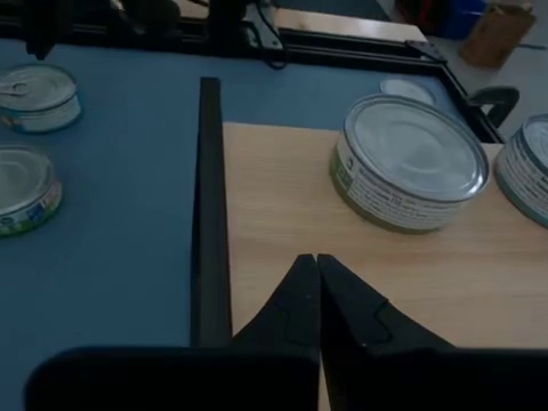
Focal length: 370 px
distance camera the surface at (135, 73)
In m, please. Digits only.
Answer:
0.495
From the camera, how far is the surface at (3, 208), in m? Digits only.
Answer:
0.304
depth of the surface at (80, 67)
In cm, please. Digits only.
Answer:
48.1
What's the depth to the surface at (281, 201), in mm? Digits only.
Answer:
207
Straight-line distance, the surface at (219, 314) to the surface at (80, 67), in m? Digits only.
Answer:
0.474
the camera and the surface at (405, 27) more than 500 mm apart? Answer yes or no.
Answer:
yes
